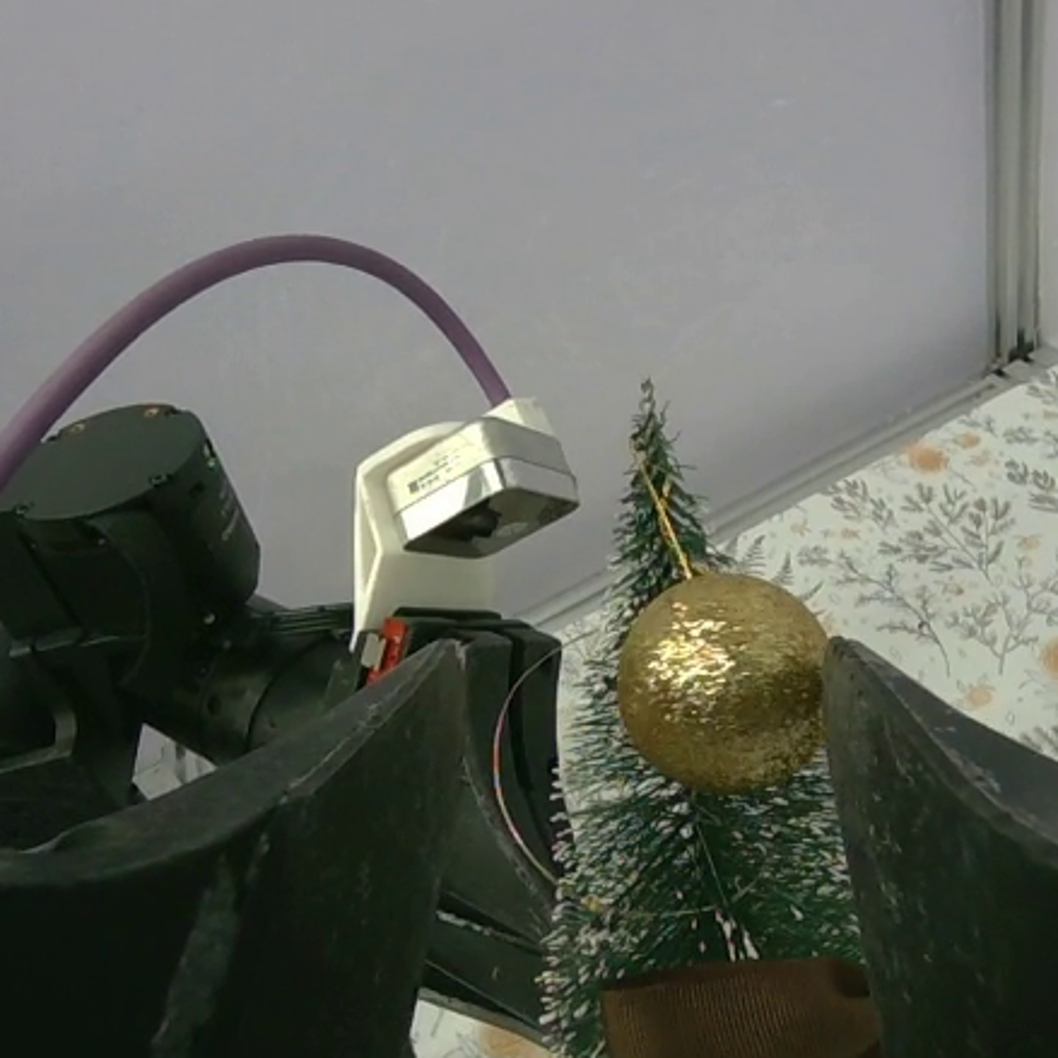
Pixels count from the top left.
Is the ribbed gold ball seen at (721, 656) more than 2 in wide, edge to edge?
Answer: No.
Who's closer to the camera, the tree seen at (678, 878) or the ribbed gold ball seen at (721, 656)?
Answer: The ribbed gold ball.
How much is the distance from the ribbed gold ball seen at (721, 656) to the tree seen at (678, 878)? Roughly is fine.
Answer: 2 in.
